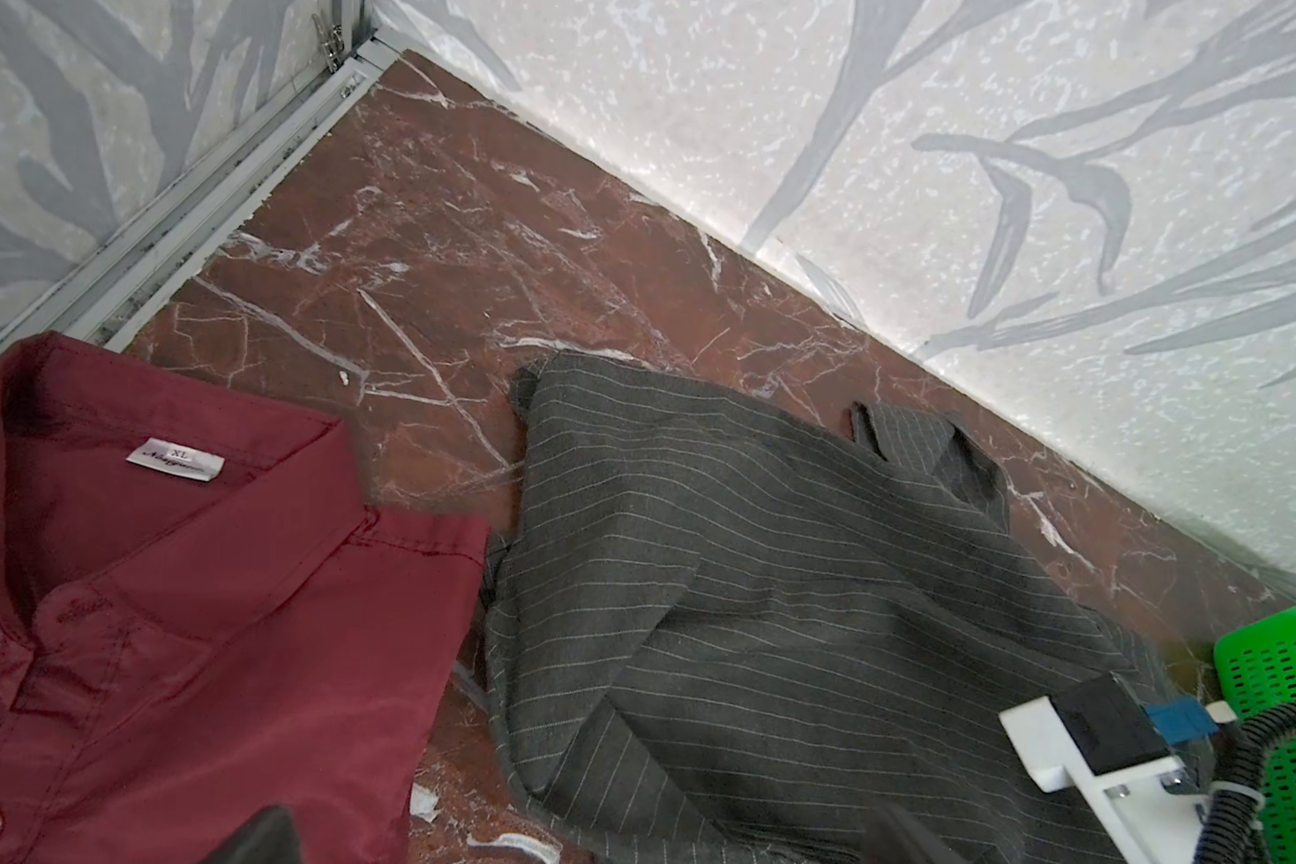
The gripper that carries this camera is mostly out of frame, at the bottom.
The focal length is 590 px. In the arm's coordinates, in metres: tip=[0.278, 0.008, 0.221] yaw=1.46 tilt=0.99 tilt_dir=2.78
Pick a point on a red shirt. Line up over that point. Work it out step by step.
Red shirt: pixel (71, 643)
Going straight down, the gripper lands at: (411, 842)
Offset right in the picture: about -0.136 m
Offset up in the picture: about 0.063 m
Picture right, in the arm's axes = (cos(yaw), sin(yaw)) = (cos(1.46), sin(1.46)) = (0.111, 0.994)
Picture up, in the arm's axes = (-sin(yaw), cos(yaw)) = (-0.994, 0.111)
Move = offset right * picture right + offset up * picture up = -0.136 * (0.111, 0.994) + 0.063 * (-0.994, 0.111) = (-0.078, -0.128) m
Target = tip + move = (0.278, 0.008) + (-0.078, -0.128) = (0.200, -0.120) m
Distance to move = sqrt((-0.078)^2 + (-0.128)^2) = 0.150 m
Lined up already (within 0.02 m)? 0.150 >= 0.02, so no
